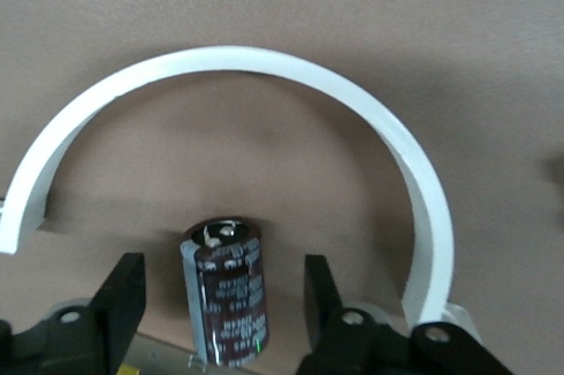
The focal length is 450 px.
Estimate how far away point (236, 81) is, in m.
0.17
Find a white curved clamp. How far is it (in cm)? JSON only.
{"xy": [225, 68], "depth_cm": 14.3}
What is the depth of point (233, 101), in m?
0.17
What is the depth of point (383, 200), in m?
0.18
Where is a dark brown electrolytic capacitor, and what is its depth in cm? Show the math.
Location: (228, 290)
Opposite edges: (216, 218), (236, 366)
Size in pixels = √((236 − 216)² + (366 − 218)²) = 149 px
Actual size ≈ 5.3 cm
Depth = focal length × actual size ÷ size in pixels = 450 × 5.3 ÷ 149 = 16.0 cm
